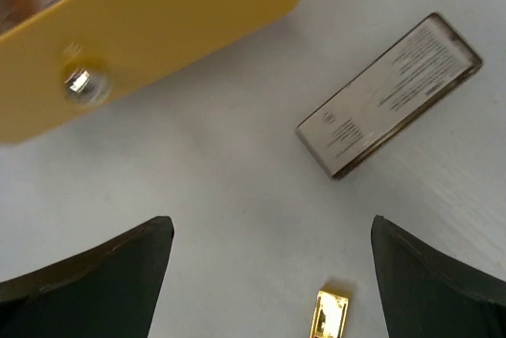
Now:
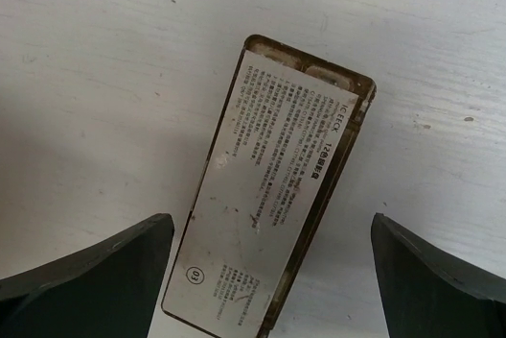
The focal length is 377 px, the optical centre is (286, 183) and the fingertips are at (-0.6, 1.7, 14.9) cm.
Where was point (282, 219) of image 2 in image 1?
[397, 109]
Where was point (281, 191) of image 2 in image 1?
[405, 93]
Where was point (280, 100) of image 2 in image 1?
[431, 49]
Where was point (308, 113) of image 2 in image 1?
[441, 61]
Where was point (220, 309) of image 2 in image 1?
[331, 143]
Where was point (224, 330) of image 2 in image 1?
[326, 156]
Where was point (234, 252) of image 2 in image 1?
[360, 114]
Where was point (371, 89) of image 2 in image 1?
[479, 65]
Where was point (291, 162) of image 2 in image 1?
[419, 81]
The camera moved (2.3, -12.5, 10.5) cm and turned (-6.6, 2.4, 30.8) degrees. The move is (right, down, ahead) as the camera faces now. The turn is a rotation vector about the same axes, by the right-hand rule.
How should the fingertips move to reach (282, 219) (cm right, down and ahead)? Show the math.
Same point in image 1: (397, 109)
Lens distortion: small
Without the rotation = (397, 109) rotated by (6.6, -2.4, -30.8) degrees = (318, 21)
Disparity in y = 21 - 219 = -198 px
Pixels from centre = 21 - 183 = -162 px
Depth = (focal length · move down - pixels from centre · move ahead) / disparity = (377 · (-12.5) - (-162) · 10.5) / (-198) = (-4712.5 - (-1701)) / (-198) = -3011.5 / (-198) = 15.2 cm
Right of the camera = (x - centre x) · depth / focal length = (282 - 286) · 15.2 / 377 = -0.2 cm
Down from the camera = (y - centre y) · depth / focal length = (219 - 183) · 15.2 / 377 = 1.5 cm
From the fingertips = (right, down, depth) - fingertips = (-0.2, 1.5, 15.2) - (-0.6, 1.7, 14.9) = (0.4, -0.2, 0.3) cm
Between the fingers? yes
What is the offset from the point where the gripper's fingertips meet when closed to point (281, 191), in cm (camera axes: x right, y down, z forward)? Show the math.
Same point in image 1: (405, 93)
Lens distortion: small
Without the rotation = (405, 93) rotated by (6.6, -2.4, -30.8) degrees = (317, 2)
Disparity in y = 2 - 191 = -189 px
Pixels from centre = 2 - 183 = -181 px
Depth = (focal length · move down - pixels from centre · move ahead) / disparity = (377 · (-12.5) - (-181) · 10.5) / (-189) = (-4712.5 - (-1900.5)) / (-189) = -2812 / (-189) = 14.9 cm
Right of the camera = (x - centre x) · depth / focal length = (281 - 286) · 14.9 / 377 = -0.2 cm
Down from the camera = (y - centre y) · depth / focal length = (191 - 183) · 14.9 / 377 = 0.3 cm
From the fingertips = (right, down, depth) - fingertips = (-0.2, 0.3, 14.9) - (-0.6, 1.7, 14.9) = (0.4, -1.4, 0.0) cm
Between the fingers? maybe
